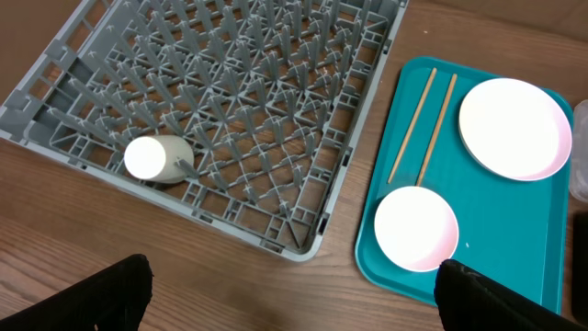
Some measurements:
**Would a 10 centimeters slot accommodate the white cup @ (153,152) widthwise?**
yep

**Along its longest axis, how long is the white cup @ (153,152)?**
9.8 centimeters

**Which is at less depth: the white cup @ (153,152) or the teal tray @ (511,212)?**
the white cup

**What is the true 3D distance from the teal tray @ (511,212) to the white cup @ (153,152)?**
54.9 centimeters

